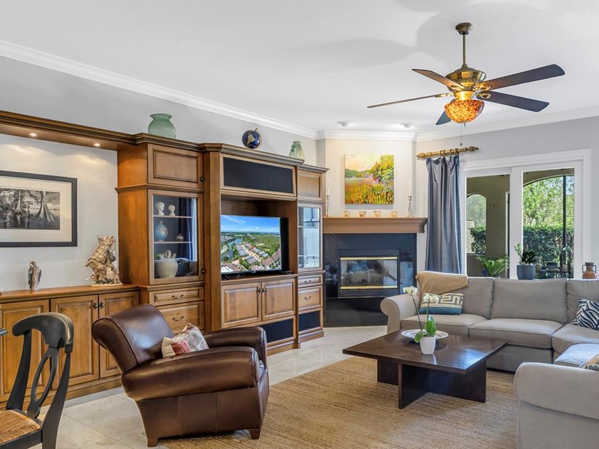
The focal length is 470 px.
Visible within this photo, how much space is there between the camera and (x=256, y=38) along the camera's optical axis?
12.4 feet

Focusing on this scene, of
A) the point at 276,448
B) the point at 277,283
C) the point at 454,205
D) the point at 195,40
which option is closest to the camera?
the point at 276,448

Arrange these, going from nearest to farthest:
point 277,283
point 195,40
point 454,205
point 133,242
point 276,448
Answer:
point 276,448 < point 195,40 < point 133,242 < point 277,283 < point 454,205

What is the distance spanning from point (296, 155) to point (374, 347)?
285cm

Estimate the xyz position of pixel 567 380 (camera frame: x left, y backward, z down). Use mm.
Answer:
(-1308, -2106, 761)

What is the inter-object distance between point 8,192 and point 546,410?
4240 mm

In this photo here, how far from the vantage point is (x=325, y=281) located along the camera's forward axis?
6730 mm

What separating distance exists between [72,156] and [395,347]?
10.8ft

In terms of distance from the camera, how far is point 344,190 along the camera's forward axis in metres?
6.81

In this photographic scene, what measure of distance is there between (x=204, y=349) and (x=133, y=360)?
17.6 inches

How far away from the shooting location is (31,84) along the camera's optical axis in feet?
14.0

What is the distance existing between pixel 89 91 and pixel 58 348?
333 centimetres

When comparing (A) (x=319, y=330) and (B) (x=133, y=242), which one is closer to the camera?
(B) (x=133, y=242)

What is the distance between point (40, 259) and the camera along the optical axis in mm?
4317

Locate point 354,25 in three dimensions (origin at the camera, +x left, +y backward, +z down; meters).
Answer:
(-0.41, -3.45, -1.41)

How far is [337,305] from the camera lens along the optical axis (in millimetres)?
6694

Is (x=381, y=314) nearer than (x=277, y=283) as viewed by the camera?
No

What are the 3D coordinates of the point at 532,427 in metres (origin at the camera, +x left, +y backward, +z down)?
(-1.20, -2.23, 1.04)

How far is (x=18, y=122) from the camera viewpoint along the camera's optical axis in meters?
3.88

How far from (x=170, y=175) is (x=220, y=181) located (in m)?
0.49

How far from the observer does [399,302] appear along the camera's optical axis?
4.90 m

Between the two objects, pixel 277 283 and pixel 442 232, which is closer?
pixel 277 283

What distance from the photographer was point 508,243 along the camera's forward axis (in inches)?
242
